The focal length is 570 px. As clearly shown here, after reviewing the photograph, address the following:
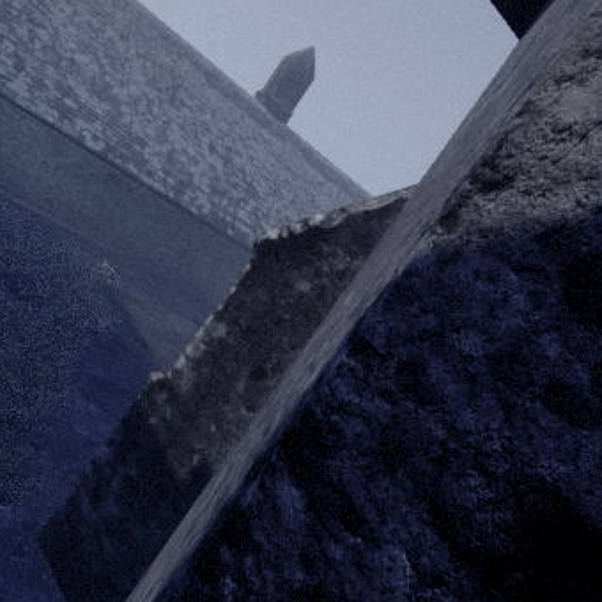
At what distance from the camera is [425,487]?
1.68m

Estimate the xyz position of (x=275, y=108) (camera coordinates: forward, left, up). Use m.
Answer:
(29.05, 1.46, 10.16)

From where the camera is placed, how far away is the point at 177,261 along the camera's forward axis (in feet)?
74.8

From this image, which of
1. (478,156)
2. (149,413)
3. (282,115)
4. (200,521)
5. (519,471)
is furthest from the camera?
(282,115)

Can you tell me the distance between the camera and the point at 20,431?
7.13 metres

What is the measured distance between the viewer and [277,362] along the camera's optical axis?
517cm

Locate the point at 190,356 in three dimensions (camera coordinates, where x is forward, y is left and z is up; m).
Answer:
(5.67, 1.14, -0.54)

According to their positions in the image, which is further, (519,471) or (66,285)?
(66,285)

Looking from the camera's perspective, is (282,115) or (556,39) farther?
(282,115)

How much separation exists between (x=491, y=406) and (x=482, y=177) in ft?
2.52

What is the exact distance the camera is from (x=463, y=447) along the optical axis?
1653mm

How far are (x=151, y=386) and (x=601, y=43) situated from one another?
4975mm

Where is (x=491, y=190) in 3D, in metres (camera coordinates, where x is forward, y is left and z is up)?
(1.92, -0.60, 0.37)

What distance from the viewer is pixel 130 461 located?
5688 millimetres

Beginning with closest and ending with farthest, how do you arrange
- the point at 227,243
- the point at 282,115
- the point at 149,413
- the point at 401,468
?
the point at 401,468 < the point at 149,413 < the point at 227,243 < the point at 282,115

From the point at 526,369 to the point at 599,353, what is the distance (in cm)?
17

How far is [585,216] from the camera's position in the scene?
66.3 inches

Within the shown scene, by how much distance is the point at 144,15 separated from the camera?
2360 centimetres

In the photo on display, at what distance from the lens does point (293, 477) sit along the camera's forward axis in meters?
1.99

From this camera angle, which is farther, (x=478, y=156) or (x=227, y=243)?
(x=227, y=243)

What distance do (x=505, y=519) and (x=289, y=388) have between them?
204 cm

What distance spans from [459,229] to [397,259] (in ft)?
2.00

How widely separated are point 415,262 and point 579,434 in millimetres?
739
